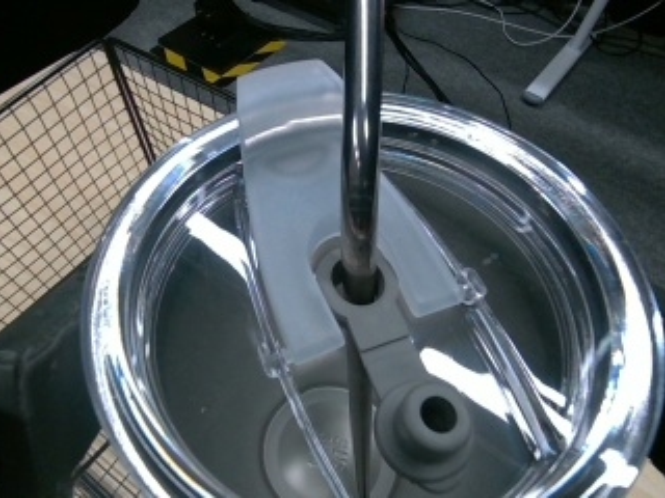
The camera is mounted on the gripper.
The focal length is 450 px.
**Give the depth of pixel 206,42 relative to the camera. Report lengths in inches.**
It's about 58.2 in away.

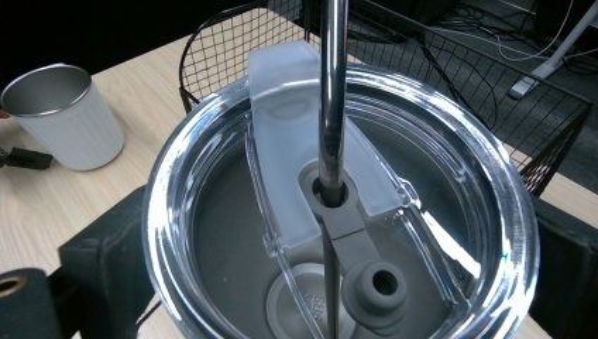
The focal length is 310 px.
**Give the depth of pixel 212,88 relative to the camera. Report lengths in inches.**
It's about 19.3 in away.

